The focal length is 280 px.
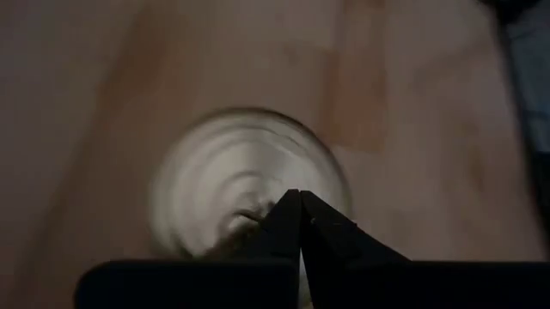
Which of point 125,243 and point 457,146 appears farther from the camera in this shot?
point 457,146

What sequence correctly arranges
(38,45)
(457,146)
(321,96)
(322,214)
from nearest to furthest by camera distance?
1. (322,214)
2. (38,45)
3. (321,96)
4. (457,146)

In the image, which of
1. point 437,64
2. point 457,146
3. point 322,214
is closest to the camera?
point 322,214

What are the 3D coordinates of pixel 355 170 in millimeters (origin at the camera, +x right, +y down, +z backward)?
(52, 9, -186)

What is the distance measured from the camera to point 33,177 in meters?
0.125

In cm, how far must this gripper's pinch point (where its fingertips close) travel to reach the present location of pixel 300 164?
6.6

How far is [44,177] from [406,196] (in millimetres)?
209

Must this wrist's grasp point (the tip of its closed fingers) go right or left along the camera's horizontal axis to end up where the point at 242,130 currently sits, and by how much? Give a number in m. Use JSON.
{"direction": "left", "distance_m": 0.031}

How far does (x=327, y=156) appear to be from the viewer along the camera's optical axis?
0.182 m

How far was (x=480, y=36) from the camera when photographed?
30.1 centimetres

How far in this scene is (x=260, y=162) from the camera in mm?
165

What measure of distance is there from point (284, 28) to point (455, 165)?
0.560ft

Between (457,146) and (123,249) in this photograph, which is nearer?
(123,249)

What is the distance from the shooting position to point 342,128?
0.194m

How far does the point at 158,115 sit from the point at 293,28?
0.121m

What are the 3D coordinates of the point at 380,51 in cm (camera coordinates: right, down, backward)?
(8.7, -8.9, -23.4)

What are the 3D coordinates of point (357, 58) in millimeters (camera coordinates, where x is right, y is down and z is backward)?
(64, -79, -222)

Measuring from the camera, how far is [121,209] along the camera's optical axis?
0.133m

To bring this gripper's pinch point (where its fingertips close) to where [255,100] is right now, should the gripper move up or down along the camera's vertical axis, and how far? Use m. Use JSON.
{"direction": "up", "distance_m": 0.055}

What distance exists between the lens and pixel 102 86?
148mm

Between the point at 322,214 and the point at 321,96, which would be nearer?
the point at 322,214

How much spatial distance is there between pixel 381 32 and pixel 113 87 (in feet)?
0.712

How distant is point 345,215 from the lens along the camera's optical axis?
0.567 feet

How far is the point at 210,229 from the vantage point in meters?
0.143

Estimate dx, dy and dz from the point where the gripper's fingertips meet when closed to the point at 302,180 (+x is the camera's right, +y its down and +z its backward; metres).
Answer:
(0.005, -0.005, -0.060)

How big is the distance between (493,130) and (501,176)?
1.75 inches

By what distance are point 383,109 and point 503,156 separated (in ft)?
0.421
